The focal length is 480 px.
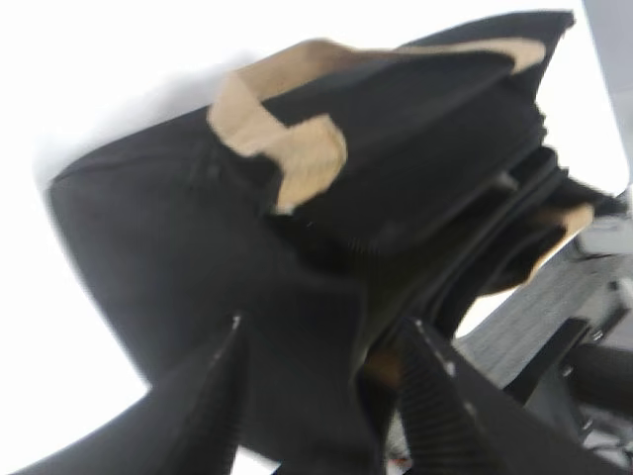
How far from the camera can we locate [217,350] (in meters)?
0.097

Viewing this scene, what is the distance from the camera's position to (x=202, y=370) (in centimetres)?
8.9

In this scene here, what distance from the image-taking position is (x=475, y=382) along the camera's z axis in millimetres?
88

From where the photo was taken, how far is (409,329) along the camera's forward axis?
0.111 meters

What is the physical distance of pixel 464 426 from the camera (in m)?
0.076

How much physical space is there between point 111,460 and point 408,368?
0.219 feet

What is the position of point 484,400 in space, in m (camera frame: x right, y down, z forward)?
(0.028, 0.030, 0.082)

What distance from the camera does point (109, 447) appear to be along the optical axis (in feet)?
0.217

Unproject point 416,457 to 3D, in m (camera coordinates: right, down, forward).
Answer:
(0.021, 0.050, 0.104)

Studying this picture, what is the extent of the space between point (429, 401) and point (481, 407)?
0.65 inches

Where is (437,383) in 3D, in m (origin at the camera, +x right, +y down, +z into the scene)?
(0.022, 0.030, 0.090)

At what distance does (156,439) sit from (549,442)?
5.6cm

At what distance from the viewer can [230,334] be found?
10.4cm

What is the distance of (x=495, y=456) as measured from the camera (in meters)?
0.066

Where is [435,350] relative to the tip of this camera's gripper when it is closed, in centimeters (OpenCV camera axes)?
(2.1, -0.7, -2.2)

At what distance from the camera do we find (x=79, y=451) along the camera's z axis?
0.213 ft

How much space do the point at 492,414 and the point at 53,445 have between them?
0.231 m

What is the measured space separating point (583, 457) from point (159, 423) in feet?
0.197
